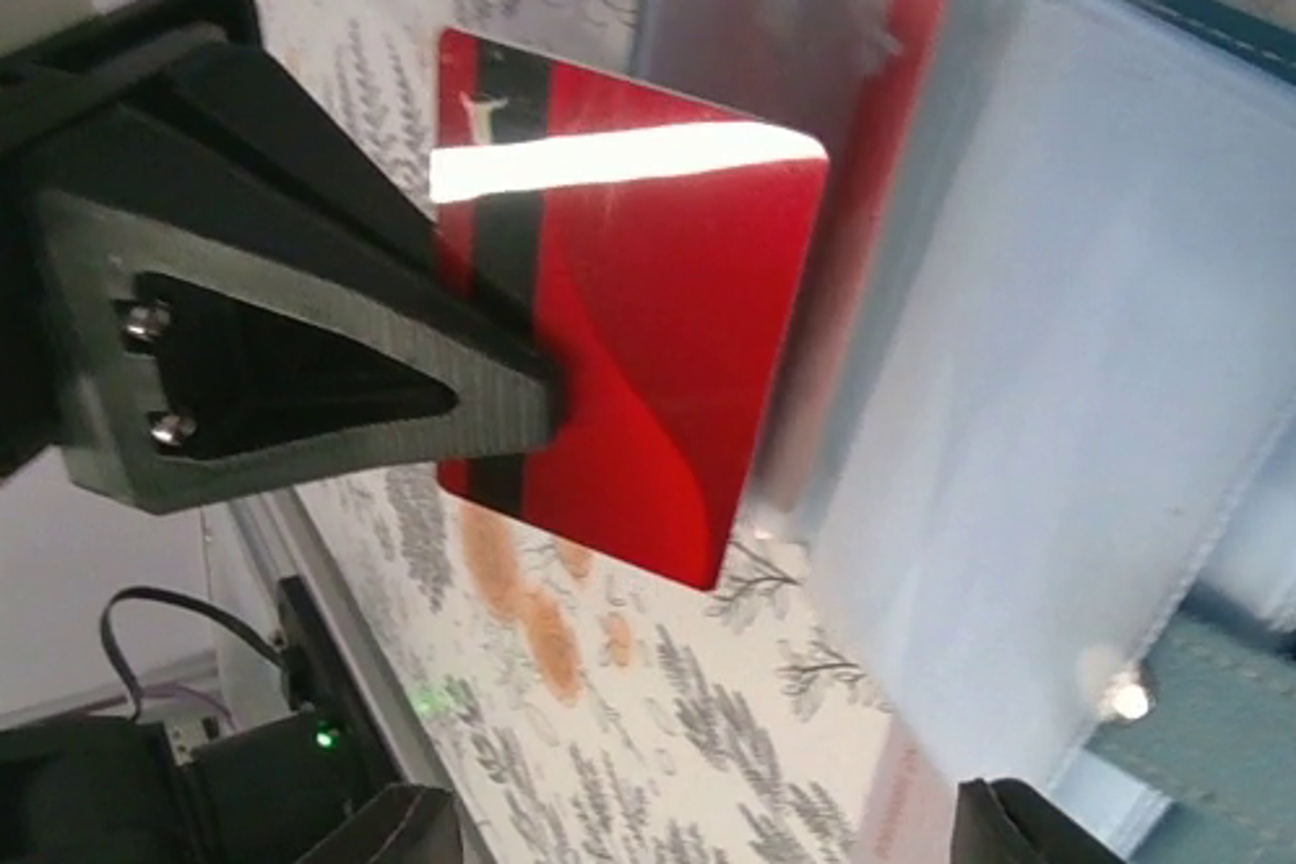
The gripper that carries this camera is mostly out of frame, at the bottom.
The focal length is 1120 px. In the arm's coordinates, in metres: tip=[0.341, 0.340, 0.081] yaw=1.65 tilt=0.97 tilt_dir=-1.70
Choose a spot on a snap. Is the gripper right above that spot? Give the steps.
Snap: at (1281, 709)
Spot straight below the gripper: (1113, 673)
Error right in the picture ≈ 0.018 m
Error up in the picture ≈ 0.003 m
Picture right, in the arm's axes = (cos(yaw), sin(yaw)) = (cos(1.65), sin(1.65)) = (-0.079, 0.997)
Picture up, in the arm's axes = (-sin(yaw), cos(yaw)) = (-0.997, -0.079)
Move = error right × picture right + error up × picture up = 0.018 × (-0.079, 0.997) + 0.003 × (-0.997, -0.079) = (-0.004, 0.018) m
New position = tip + move = (0.341, 0.340) + (-0.004, 0.018) = (0.337, 0.358) m
Distance to move = √((-0.004)² + 0.018²) = 0.018 m
Lined up (within 0.02 m)? 0.018 < 0.02, so yes
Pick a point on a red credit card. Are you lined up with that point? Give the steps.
Red credit card: at (644, 305)
Spot straight below the gripper: (1113, 673)
Error right in the picture ≈ -0.066 m
Error up in the picture ≈ 0.035 m
Picture right, in the arm's axes = (cos(yaw), sin(yaw)) = (cos(1.65), sin(1.65)) = (-0.079, 0.997)
Picture up, in the arm's axes = (-sin(yaw), cos(yaw)) = (-0.997, -0.079)
Move = error right × picture right + error up × picture up = -0.066 × (-0.079, 0.997) + 0.035 × (-0.997, -0.079) = (-0.030, -0.069) m
New position = tip + move = (0.341, 0.340) + (-0.030, -0.069) = (0.311, 0.271) m
Distance to move = √((-0.030)² + (-0.069)²) = 0.075 m
Lined up (within 0.02 m)? 0.075 ≥ 0.02, so no
